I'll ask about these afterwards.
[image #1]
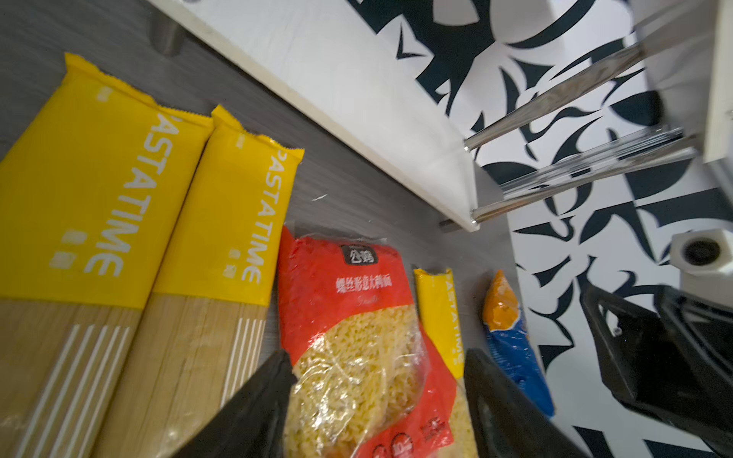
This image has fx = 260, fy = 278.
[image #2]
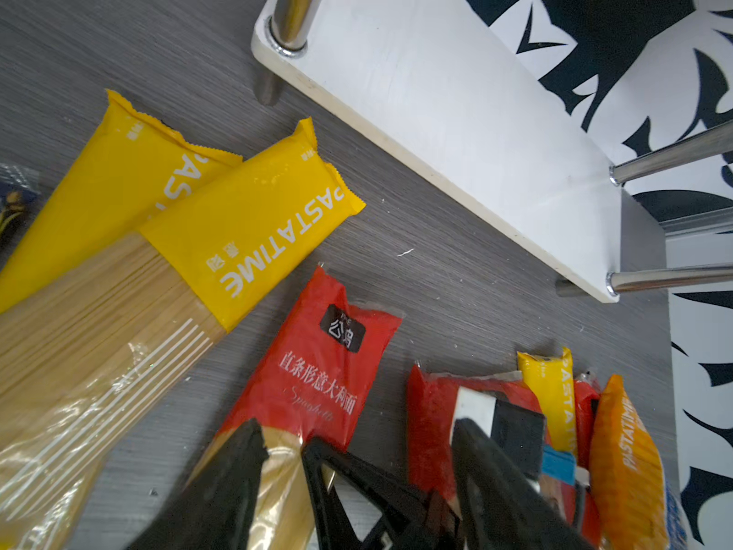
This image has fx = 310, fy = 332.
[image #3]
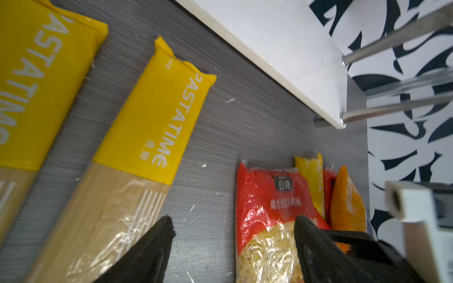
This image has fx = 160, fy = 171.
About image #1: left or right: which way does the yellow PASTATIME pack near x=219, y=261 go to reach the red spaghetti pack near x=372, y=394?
right
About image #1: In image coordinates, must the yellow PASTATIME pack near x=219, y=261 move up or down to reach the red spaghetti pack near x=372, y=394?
down
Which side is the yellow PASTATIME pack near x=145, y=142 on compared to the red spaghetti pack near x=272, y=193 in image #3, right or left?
left
